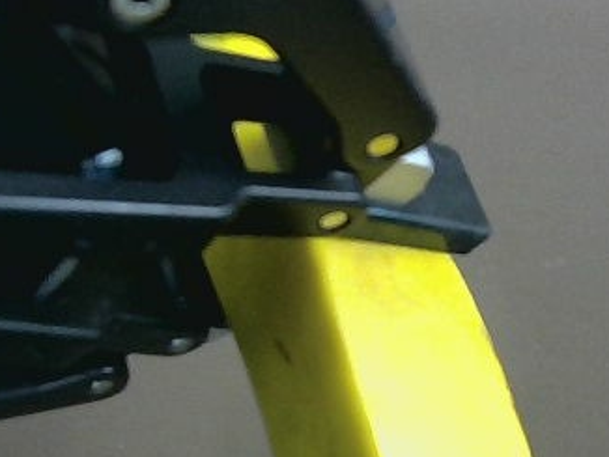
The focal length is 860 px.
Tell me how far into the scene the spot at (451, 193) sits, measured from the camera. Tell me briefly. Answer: 137 mm or so.
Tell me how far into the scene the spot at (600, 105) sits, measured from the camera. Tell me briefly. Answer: 340 mm or so.
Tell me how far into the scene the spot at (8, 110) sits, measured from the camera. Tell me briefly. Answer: 96 mm or so.
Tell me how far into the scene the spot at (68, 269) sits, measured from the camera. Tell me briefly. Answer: 112 mm or so.
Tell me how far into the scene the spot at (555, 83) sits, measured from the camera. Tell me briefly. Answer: 350 mm or so.
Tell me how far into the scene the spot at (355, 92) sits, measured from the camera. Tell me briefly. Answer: 105 mm or so.
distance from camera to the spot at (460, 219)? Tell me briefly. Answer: The spot at (460, 219) sits about 134 mm away.
